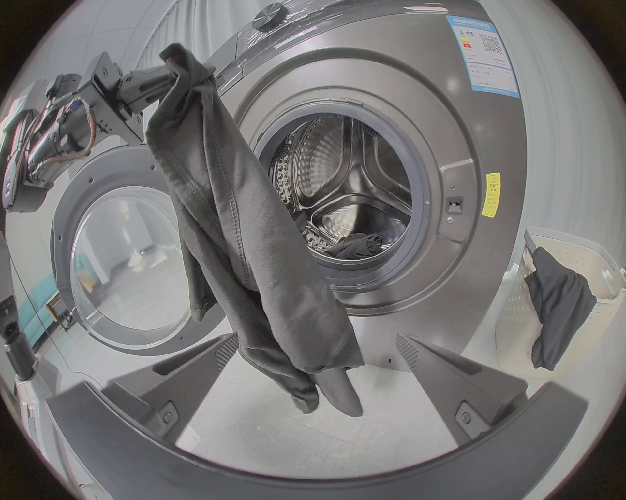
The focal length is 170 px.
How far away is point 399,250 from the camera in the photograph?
0.235 meters

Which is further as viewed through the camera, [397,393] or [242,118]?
[397,393]

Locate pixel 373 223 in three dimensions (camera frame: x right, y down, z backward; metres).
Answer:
(0.202, -0.090, -0.549)

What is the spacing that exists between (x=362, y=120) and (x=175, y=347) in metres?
0.530

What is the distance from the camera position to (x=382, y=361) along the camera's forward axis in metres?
0.377

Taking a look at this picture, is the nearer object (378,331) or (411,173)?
(411,173)

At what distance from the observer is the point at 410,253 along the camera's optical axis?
22.5 cm

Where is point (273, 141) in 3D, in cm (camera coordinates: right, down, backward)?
(-6.8, -18.5, -25.4)

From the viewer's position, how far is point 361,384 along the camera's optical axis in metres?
0.380

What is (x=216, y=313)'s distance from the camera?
1.079ft

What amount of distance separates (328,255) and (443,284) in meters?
0.276

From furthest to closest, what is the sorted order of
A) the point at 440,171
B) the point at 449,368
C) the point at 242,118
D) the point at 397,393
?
the point at 397,393
the point at 242,118
the point at 440,171
the point at 449,368

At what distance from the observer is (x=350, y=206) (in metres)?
0.552

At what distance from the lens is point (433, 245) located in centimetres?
20.8

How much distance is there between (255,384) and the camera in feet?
1.384

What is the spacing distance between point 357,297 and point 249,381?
445 millimetres

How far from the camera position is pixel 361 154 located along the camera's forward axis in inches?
17.06

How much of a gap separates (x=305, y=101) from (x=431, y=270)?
30.9 cm

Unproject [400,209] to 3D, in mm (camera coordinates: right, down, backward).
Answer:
(263, -123, -470)

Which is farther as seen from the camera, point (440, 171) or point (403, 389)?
point (403, 389)

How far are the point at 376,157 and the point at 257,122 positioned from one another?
1.073 ft

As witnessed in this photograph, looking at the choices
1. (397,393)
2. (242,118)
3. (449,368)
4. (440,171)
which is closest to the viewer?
(449,368)

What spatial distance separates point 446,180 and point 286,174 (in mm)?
492
